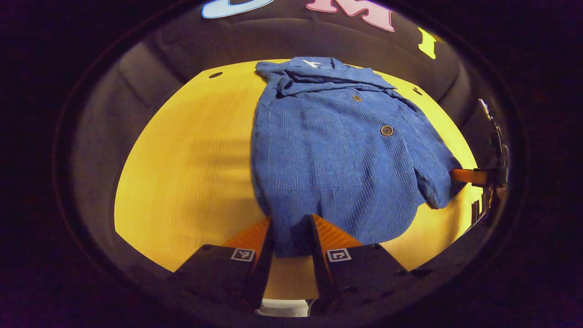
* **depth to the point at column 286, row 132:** 21.1 centimeters
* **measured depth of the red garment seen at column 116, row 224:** not in the image
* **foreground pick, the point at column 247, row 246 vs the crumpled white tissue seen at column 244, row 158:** not in this picture
